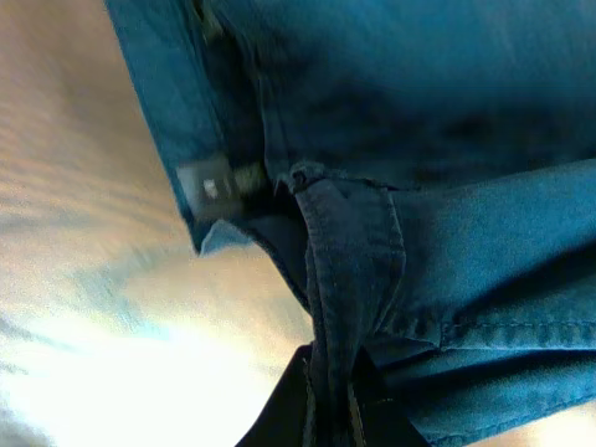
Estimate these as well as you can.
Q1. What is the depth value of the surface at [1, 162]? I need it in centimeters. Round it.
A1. Close to 22 cm.

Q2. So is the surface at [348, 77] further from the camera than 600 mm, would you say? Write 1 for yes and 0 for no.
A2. 0

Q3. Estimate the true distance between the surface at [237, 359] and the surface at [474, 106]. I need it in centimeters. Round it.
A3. Roughly 25 cm.

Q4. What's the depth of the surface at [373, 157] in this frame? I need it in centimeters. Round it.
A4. Its depth is about 28 cm.

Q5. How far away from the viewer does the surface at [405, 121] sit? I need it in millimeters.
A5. 290 mm, roughly.

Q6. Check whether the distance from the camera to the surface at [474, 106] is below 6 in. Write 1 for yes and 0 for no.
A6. 0

